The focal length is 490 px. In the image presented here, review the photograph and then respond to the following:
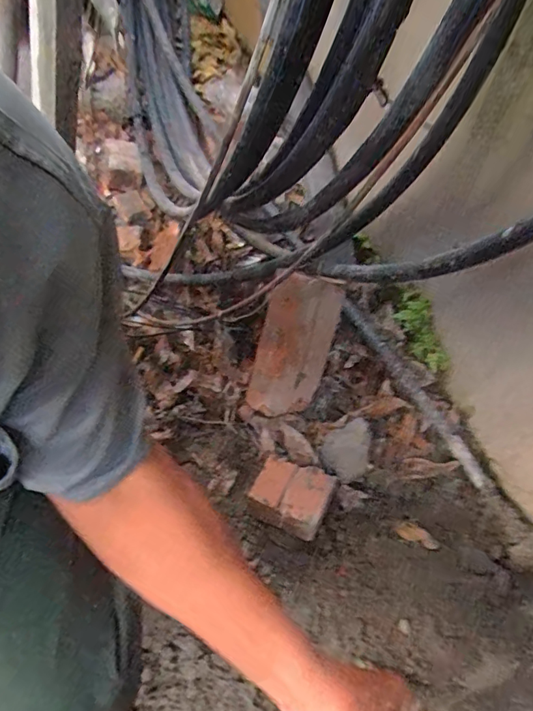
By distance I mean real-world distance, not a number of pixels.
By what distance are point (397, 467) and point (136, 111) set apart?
0.948 meters

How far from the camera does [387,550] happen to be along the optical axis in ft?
2.175

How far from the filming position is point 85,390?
28.8 centimetres

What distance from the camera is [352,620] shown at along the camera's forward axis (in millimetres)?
632

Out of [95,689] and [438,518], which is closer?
[95,689]

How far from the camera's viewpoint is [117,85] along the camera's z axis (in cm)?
112.5

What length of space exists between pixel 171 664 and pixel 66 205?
1.833 feet

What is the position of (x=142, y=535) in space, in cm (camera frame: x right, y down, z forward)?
(-9.7, 14.0, 37.9)

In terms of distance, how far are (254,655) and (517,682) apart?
407 millimetres

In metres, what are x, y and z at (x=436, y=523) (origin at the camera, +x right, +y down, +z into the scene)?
(0.237, 0.233, 0.676)

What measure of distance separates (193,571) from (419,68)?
1.318 feet

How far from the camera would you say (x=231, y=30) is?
1.250 metres

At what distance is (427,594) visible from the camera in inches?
25.47

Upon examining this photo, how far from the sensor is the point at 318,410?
0.748m

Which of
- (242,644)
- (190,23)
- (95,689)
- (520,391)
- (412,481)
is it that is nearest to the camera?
(95,689)

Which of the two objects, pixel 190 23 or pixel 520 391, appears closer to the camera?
pixel 520 391

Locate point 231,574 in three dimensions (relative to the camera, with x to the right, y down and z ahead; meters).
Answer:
(-0.028, 0.173, 0.385)

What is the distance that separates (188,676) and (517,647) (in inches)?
16.01

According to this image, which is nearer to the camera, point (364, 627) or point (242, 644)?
point (242, 644)

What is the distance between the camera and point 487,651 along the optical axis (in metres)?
0.609

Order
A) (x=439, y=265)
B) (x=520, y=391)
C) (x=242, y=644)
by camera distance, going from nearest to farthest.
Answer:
(x=242, y=644), (x=439, y=265), (x=520, y=391)

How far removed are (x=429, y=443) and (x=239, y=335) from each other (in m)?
0.336

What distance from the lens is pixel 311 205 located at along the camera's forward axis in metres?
0.514
